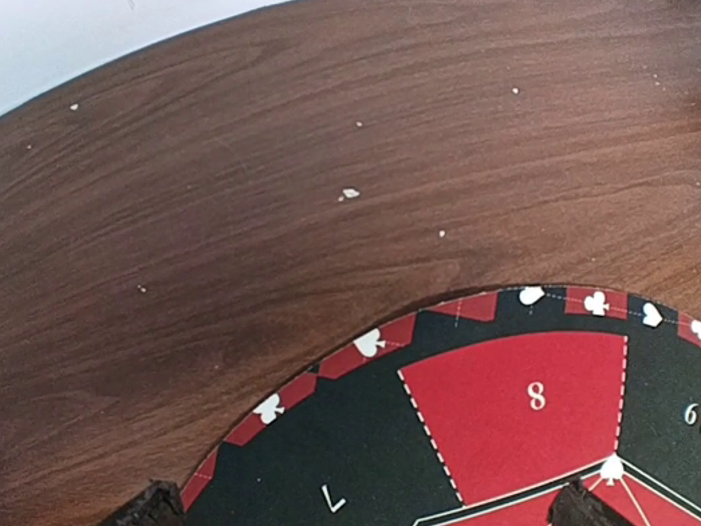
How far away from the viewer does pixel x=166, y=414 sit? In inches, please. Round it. about 8 inches
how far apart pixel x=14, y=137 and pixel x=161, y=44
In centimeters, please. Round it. about 13 centimeters
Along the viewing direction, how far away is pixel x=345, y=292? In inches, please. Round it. about 9 inches
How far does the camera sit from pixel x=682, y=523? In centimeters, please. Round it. about 18 centimeters
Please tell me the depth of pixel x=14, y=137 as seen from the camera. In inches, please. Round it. about 10 inches
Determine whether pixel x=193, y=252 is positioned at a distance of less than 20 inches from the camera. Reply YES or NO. YES
